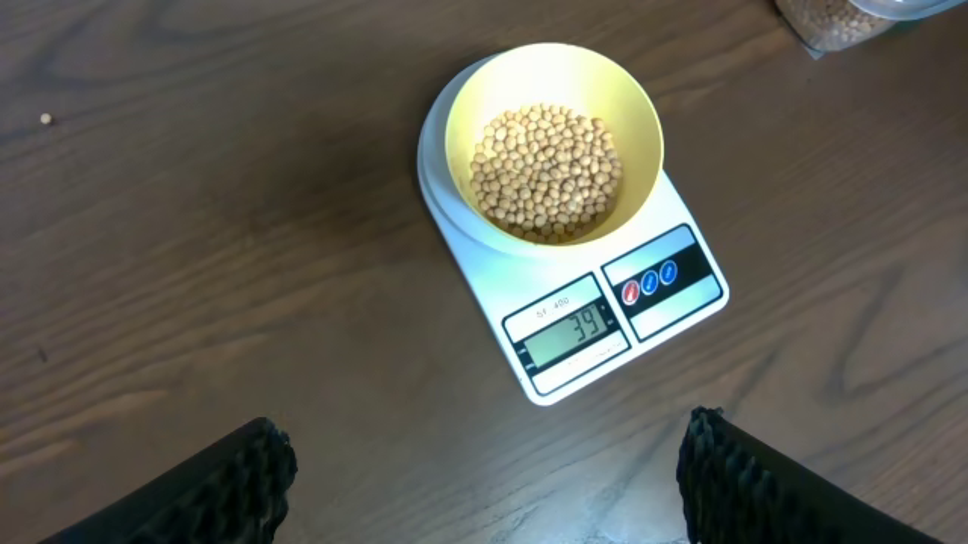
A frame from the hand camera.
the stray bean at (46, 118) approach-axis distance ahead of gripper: 285 mm
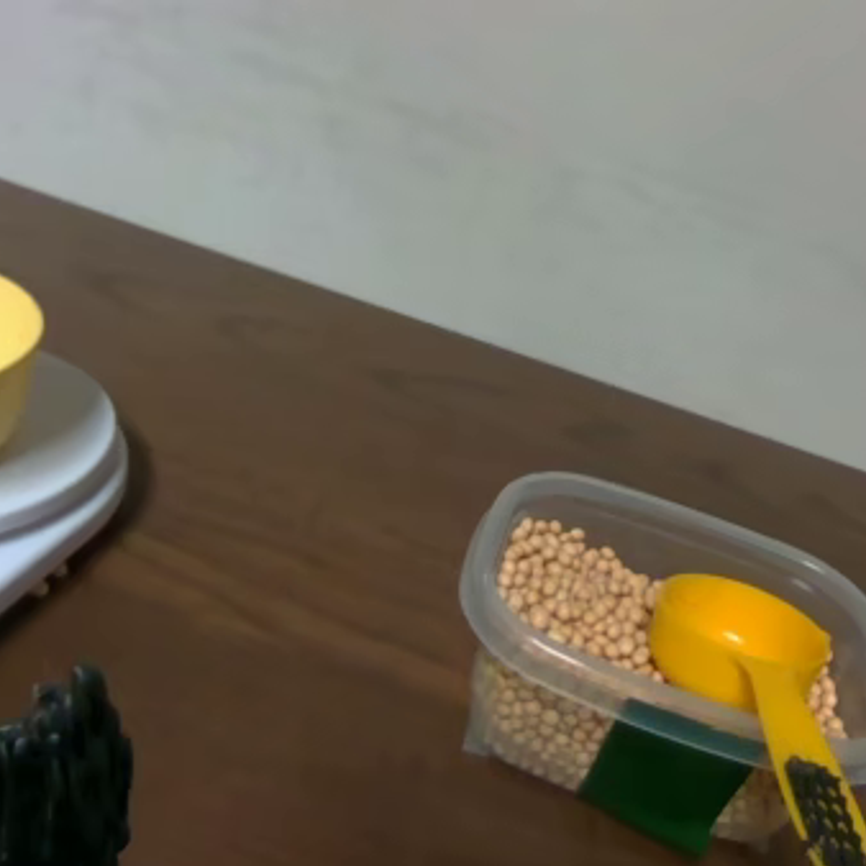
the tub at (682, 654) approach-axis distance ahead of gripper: 162 mm
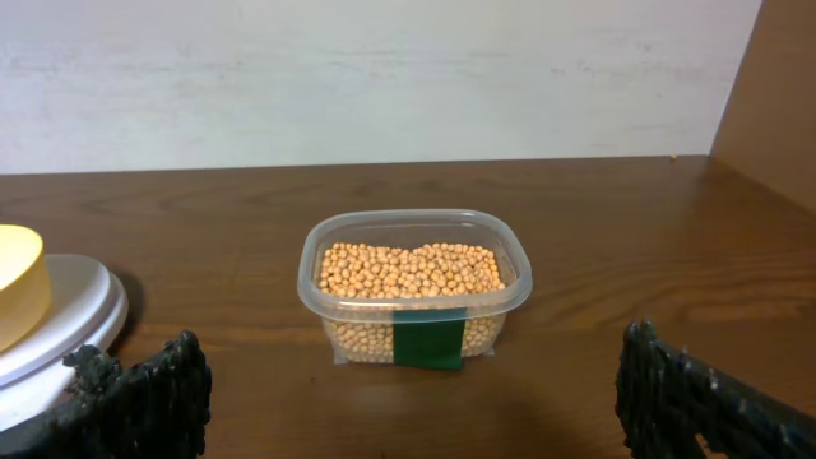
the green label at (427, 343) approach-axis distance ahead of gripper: 148 mm
